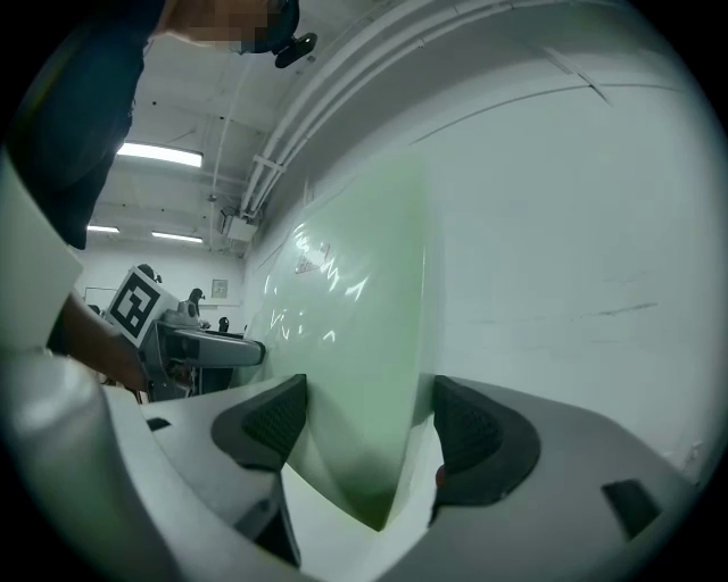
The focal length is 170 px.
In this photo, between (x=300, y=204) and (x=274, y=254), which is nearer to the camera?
(x=300, y=204)

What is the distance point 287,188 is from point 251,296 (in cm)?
246.8

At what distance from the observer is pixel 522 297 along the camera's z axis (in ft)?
1.656

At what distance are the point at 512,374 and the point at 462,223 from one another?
0.660 m

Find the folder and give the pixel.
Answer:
[353, 340]

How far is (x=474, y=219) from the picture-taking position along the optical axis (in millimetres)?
637

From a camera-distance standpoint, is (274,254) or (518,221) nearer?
(518,221)

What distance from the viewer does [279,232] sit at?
2.380 meters

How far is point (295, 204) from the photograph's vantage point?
6.717ft

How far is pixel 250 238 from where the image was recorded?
3.309m

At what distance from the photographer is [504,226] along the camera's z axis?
0.553m

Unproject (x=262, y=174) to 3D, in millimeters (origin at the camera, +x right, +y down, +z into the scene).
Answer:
(-1344, -1511, 1784)

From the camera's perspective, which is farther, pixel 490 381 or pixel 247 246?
pixel 247 246

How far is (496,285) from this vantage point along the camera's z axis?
1.893ft

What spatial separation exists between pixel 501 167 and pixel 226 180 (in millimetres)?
3382

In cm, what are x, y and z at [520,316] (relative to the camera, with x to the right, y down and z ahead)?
(57.5, 9.8, 50.6)

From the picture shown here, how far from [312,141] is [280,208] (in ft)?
3.800

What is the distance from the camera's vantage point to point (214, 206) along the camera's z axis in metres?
2.330
